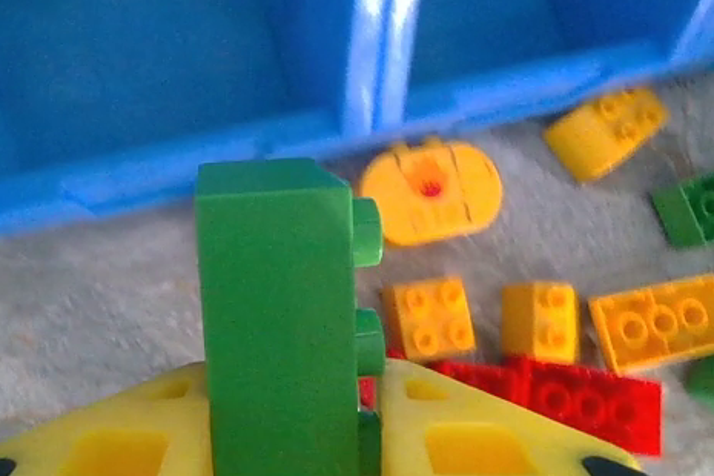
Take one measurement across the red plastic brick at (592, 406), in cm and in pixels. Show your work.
Real size ≈ 6.1 cm
Edge pixels: (527, 393), (661, 420)
Size in the image = sqrt((661 - 527)^2 + (420 - 393)^2) = 137 px
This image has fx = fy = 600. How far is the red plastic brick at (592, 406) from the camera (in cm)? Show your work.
Depth = focal length * real size / size in the image = 600 * 6.1 / 137 = 26.7 cm
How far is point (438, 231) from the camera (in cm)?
25.2
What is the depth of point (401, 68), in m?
0.21
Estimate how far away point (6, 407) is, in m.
0.24
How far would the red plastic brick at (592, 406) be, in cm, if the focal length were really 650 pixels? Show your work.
Depth = focal length * real size / size in the image = 650 * 6.1 / 137 = 28.9 cm
